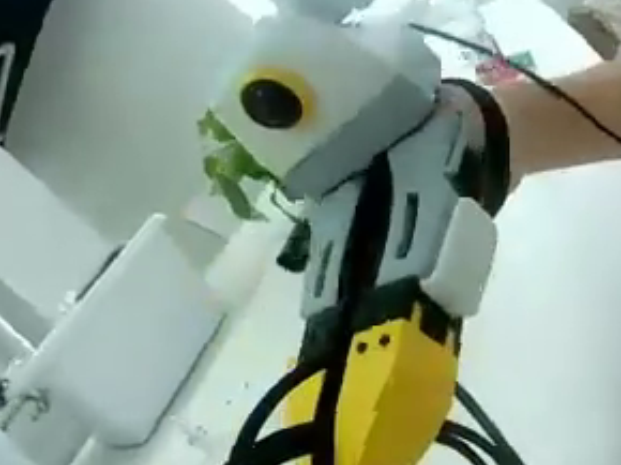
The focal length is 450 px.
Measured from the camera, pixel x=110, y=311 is 691 millimetres away.
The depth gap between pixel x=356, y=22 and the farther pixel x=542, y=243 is 263 millimetres.
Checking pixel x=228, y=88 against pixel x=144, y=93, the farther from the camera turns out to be pixel x=144, y=93.
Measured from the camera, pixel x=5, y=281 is 2349 millimetres away.
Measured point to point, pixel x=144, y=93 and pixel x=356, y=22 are 3250 millimetres apart.
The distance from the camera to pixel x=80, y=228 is 2879 millimetres.
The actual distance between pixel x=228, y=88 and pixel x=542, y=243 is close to 371 millimetres.
